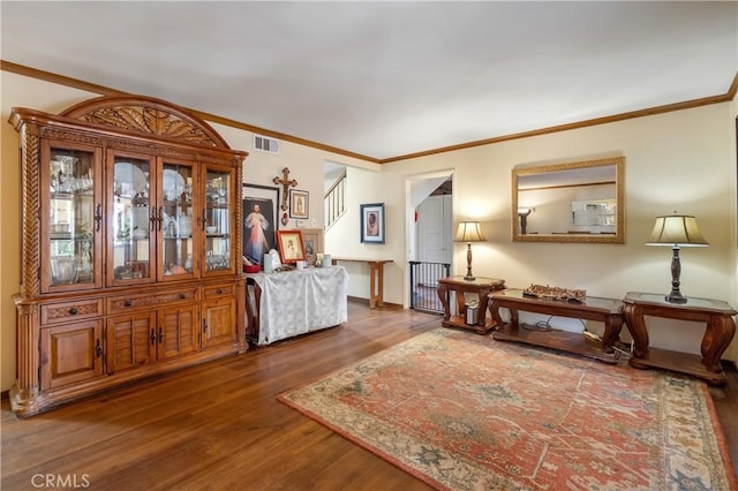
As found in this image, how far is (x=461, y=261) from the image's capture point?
5.15 m

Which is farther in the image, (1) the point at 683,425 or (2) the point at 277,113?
(2) the point at 277,113

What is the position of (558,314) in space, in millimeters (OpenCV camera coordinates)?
(1983, 717, 3625)

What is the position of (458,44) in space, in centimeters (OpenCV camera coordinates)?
(62, -139, 240)

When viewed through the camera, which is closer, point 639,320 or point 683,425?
point 683,425

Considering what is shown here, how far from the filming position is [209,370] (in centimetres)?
318

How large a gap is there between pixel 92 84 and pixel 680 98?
545cm

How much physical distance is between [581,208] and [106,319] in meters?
4.89

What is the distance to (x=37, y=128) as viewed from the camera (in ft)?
8.04

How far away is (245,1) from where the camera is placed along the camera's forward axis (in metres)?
1.97

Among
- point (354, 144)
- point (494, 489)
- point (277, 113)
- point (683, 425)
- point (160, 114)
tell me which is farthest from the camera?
point (354, 144)

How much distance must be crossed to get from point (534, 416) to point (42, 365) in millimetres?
3467

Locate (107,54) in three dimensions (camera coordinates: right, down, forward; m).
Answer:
(-1.92, -1.40, 2.54)

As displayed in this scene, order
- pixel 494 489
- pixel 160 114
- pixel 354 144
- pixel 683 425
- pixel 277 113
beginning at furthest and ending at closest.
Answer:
1. pixel 354 144
2. pixel 277 113
3. pixel 160 114
4. pixel 683 425
5. pixel 494 489

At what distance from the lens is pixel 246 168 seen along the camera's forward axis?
4168 millimetres

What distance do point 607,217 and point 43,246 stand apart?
5238mm

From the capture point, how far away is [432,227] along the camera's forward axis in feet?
28.4

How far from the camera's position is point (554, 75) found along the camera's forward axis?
2.89 metres

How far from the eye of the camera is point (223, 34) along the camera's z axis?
229 cm

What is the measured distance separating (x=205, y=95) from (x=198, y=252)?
1499 millimetres

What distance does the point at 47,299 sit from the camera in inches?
97.7

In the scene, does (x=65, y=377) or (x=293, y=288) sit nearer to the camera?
(x=65, y=377)

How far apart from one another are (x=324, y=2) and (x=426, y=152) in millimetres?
3681
